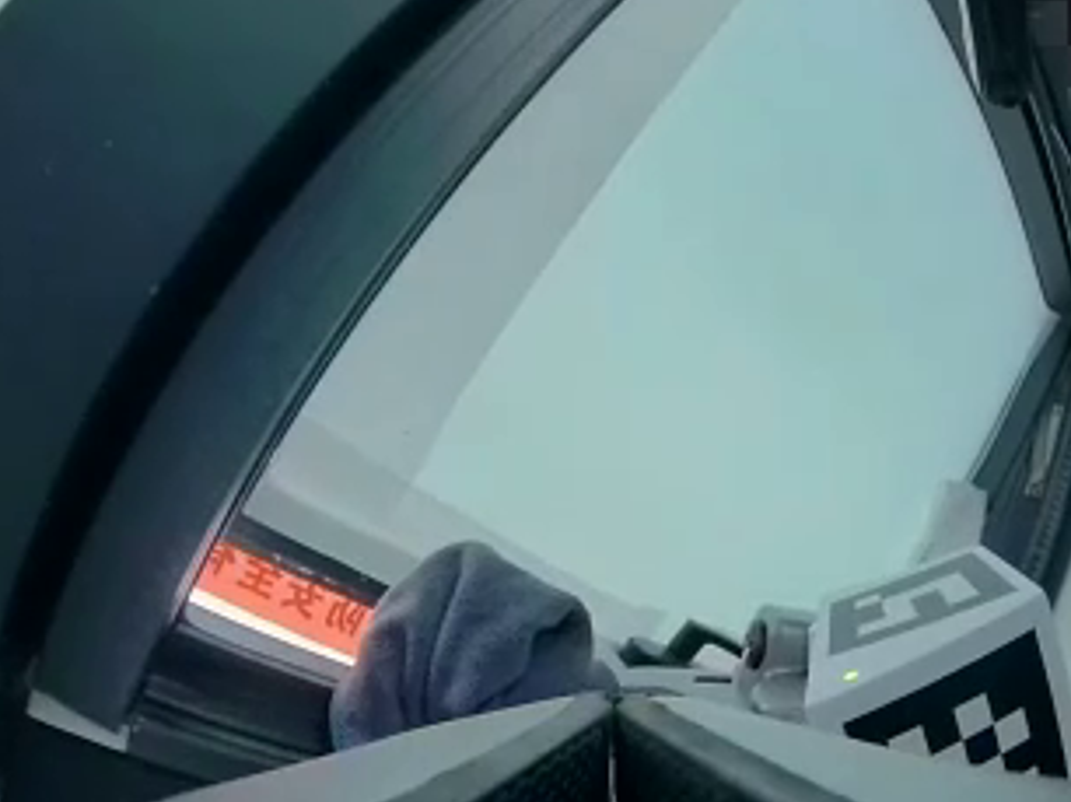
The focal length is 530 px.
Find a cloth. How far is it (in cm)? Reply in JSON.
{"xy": [467, 635], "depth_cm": 17.7}
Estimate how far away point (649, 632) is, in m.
0.484
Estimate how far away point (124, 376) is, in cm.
9.3
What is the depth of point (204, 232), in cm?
9.4
